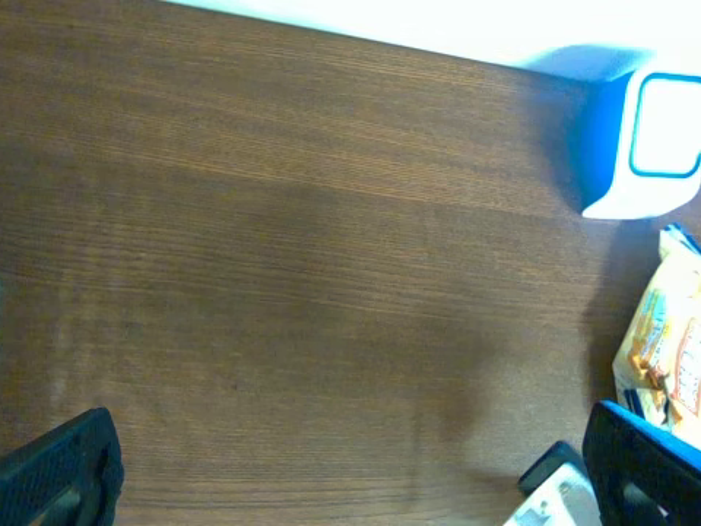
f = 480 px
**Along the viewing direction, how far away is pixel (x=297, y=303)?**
40.1 centimetres

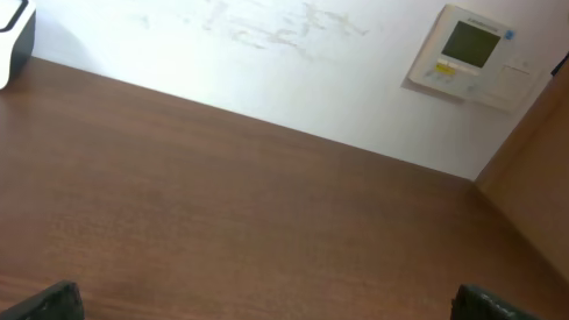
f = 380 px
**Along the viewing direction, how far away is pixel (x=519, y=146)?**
70.1 centimetres

